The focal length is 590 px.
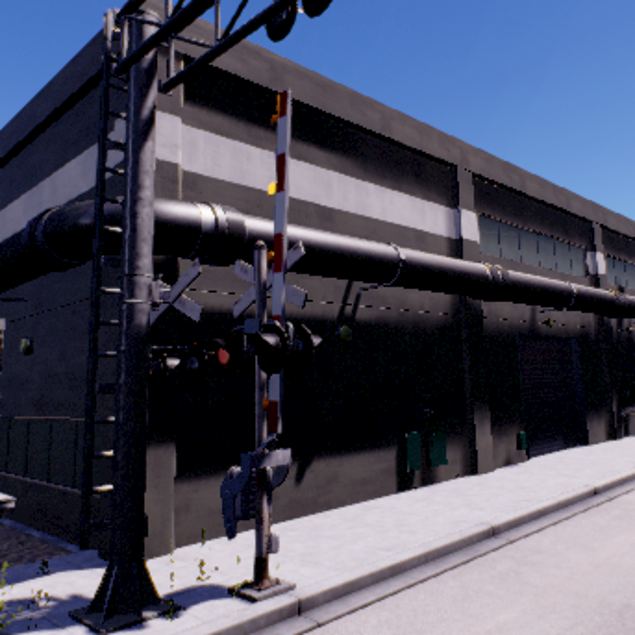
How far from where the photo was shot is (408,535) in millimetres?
11647

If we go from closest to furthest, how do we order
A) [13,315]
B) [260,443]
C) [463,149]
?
[260,443] < [13,315] < [463,149]

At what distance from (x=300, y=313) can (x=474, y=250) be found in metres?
7.88

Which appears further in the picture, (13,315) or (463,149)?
(463,149)

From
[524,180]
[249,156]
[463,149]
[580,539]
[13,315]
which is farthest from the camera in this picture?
[524,180]

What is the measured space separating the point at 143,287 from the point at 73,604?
15.0ft

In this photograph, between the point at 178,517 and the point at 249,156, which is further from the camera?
the point at 249,156

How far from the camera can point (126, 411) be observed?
8.67m

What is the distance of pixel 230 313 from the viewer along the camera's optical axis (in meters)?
13.0

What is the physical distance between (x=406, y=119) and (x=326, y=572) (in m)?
13.0

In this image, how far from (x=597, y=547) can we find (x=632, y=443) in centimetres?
1532

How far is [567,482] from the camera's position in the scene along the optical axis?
16245mm

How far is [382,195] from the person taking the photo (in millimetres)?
16813

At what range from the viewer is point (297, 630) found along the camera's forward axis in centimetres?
810

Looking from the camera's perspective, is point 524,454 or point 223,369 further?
point 524,454

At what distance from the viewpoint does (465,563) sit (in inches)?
417

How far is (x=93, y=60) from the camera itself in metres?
13.5

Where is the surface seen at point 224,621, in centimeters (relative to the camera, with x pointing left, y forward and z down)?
(112, 799, 380)

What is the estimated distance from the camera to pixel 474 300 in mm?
19047

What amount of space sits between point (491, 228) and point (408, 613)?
50.2ft

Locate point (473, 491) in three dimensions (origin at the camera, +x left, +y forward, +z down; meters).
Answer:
(-4.17, 15.70, 4.50)

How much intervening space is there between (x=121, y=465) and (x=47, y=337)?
758 centimetres

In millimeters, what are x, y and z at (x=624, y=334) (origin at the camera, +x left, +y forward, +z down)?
(-15251, 28123, 730)
